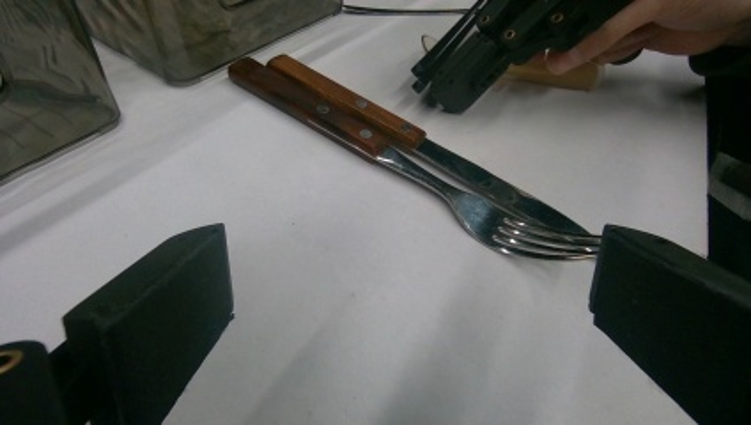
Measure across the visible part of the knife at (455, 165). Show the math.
Real size ≈ 17.9 cm
Endpoints: (272, 59), (572, 233)
Size in pixels = √((572 − 272)² + (233 − 59)²) = 347 px
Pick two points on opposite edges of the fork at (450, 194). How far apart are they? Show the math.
Real size ≈ 19.3 cm
Endpoints: (232, 81), (574, 259)
Size in pixels = √((574 − 232)² + (259 − 81)²) = 386 px
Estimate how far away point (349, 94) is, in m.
0.205
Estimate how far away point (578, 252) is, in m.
0.169
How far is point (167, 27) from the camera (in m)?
0.184
